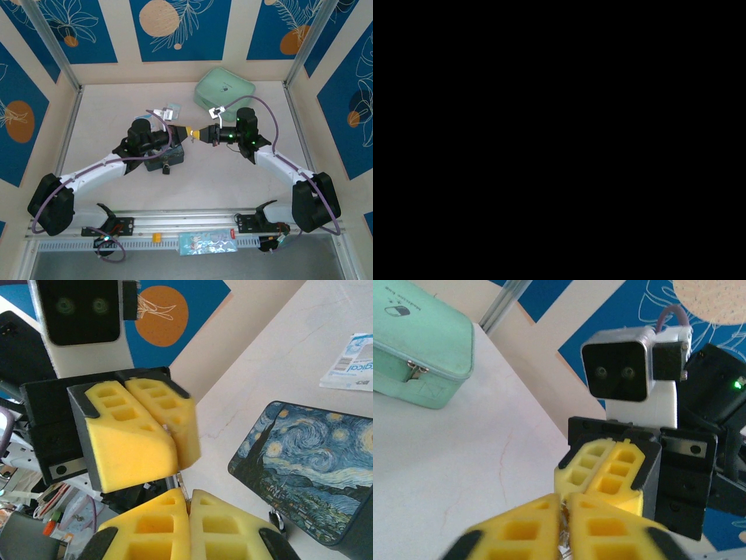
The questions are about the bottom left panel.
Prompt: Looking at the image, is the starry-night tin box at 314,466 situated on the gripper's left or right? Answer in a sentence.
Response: Measured against the claw, the starry-night tin box at 314,466 lies right.

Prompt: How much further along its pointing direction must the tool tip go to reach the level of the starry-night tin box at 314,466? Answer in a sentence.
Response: Counting only the direction the gripper points, the starry-night tin box at 314,466 is ahead of the jaw tips by 4.9 inches.

